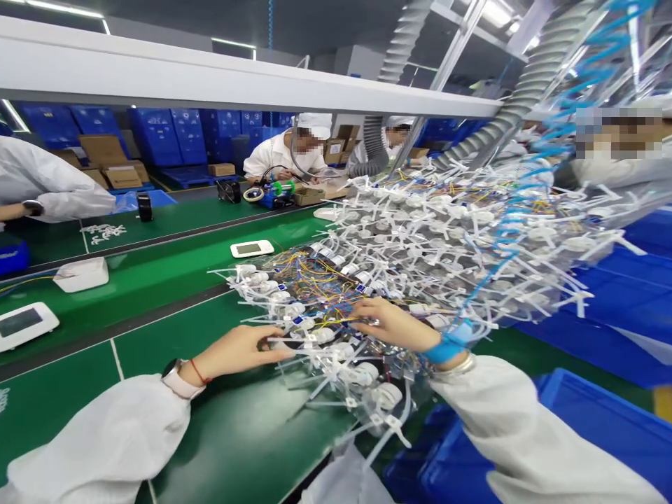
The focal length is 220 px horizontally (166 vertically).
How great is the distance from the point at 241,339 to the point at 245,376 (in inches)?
4.23

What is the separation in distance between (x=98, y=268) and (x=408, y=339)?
27.07 inches

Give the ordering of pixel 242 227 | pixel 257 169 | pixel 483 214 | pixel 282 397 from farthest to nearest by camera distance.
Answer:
pixel 257 169, pixel 242 227, pixel 483 214, pixel 282 397

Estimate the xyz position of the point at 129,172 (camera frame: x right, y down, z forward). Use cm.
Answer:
(-279.9, -148.3, 230.1)

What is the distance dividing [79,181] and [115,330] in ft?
2.10

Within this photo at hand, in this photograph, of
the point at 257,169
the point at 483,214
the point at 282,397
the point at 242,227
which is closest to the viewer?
the point at 282,397

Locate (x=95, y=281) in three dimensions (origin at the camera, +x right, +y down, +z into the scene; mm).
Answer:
(-568, 97, 376)

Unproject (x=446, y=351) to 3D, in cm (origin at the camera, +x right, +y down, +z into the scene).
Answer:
(12.3, 16.0, 32.3)

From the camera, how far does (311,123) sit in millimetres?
1047

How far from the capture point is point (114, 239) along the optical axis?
532mm

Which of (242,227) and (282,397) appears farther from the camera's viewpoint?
(242,227)

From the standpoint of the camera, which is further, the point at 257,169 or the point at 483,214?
the point at 257,169

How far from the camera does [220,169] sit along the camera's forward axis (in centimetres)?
313.6

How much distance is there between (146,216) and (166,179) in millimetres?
4582

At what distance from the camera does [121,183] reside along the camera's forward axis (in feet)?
7.22

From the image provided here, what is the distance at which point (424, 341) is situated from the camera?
0.33 metres

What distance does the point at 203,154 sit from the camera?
389.8 cm

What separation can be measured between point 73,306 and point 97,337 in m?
0.14

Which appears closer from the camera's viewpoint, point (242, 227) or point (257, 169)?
point (242, 227)

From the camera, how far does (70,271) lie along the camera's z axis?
14.34 inches

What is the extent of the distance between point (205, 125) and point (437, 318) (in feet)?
17.05

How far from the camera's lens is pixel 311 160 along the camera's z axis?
1355 mm

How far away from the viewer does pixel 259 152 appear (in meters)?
1.16
